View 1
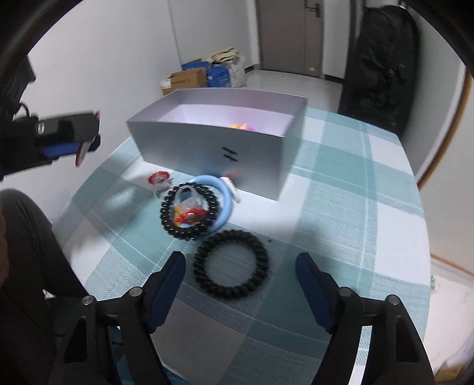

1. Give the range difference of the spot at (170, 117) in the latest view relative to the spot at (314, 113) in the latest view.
-1.4 inches
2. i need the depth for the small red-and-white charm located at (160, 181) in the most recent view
6.5 inches
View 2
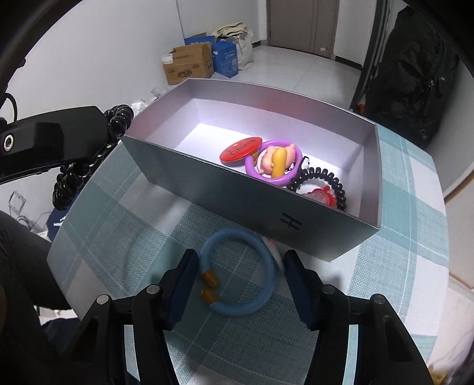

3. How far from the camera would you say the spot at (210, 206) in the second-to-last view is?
5.5 inches
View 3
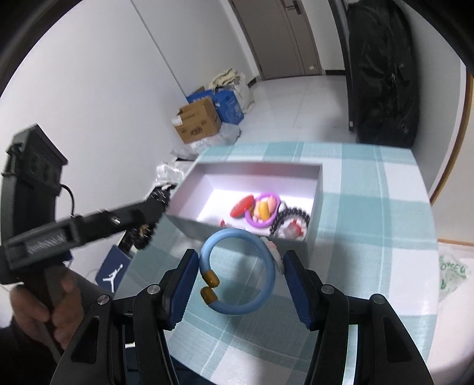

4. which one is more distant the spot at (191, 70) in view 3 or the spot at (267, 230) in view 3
the spot at (191, 70) in view 3
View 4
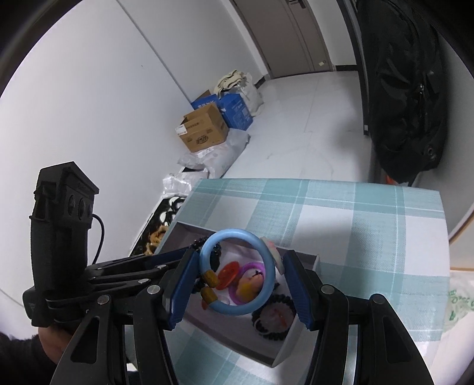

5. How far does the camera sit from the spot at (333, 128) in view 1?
9.0 inches
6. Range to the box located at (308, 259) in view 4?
5.6 inches
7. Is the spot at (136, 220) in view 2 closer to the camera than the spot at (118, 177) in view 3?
yes
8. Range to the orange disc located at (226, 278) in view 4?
7.9 inches
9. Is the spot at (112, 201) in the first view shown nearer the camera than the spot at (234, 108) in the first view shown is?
yes
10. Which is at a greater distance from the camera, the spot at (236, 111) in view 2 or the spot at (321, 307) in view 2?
the spot at (236, 111) in view 2
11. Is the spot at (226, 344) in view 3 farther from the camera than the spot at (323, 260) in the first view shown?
yes
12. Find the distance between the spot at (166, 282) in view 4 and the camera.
3.3 inches
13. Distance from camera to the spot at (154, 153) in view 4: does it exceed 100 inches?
no
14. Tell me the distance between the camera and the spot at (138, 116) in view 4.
34.1 inches
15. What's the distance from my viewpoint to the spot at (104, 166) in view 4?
30.0 inches
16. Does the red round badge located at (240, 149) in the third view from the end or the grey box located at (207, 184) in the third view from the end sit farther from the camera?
the red round badge
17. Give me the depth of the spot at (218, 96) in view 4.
44.0 inches
